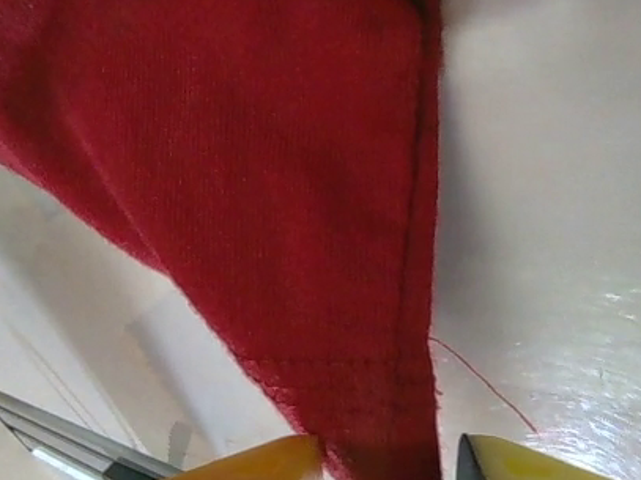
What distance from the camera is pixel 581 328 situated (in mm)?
90

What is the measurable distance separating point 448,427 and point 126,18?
0.098m

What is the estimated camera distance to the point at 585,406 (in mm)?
99

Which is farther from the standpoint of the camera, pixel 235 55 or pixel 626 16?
pixel 235 55

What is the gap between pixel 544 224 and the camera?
8.3 cm

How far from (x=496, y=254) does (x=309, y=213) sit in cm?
2.9

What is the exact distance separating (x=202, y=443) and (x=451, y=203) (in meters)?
0.188

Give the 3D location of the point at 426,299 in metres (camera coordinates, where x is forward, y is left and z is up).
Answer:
(0.090, -0.016, -0.009)

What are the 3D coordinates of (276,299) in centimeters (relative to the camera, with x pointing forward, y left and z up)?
(9.6, 0.7, -0.9)

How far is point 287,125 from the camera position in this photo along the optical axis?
0.281ft

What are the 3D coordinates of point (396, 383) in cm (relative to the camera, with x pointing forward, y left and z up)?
(9.4, -1.2, -2.2)

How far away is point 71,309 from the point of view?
23.8cm

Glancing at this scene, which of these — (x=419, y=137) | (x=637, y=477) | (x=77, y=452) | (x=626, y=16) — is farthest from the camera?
(x=77, y=452)

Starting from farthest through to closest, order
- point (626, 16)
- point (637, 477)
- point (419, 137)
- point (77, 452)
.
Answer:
point (77, 452), point (637, 477), point (419, 137), point (626, 16)

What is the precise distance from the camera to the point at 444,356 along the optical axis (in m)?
0.115

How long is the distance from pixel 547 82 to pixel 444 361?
6.2 cm

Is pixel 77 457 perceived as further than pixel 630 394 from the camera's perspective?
Yes

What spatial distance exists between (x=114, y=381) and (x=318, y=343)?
0.194 meters

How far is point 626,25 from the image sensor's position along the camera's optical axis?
61 mm

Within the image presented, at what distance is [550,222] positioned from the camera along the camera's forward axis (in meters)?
0.082

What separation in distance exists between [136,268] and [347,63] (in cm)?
11.6

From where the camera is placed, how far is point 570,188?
0.077 metres

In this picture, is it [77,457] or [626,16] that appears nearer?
[626,16]
